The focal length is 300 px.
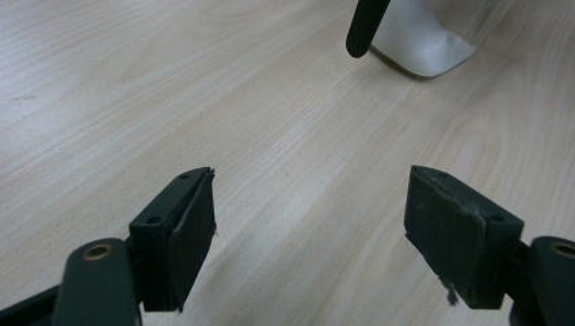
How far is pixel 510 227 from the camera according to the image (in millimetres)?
63

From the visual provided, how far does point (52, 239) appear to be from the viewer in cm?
12.0

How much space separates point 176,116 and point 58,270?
0.288 feet

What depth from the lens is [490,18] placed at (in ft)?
0.82

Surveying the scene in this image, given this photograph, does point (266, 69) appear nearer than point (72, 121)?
No

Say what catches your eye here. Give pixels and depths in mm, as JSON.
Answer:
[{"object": "container", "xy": [425, 41], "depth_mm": 211}]

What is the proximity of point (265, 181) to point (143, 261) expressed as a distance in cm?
8.3

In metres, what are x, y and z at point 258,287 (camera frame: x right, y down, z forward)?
(-0.012, 0.049, 0.116)

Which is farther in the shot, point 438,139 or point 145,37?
point 145,37

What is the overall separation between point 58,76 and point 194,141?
97 millimetres

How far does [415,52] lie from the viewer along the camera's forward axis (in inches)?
7.98

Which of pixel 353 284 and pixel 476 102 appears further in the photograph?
pixel 476 102

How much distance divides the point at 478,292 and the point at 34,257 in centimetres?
15.2

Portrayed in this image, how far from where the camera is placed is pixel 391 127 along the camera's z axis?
16.9 centimetres

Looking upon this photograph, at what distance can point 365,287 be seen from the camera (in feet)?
0.39

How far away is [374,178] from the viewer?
0.15 m

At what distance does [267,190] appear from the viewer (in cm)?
14.0

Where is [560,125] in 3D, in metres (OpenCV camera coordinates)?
(0.169, -0.023, 0.181)
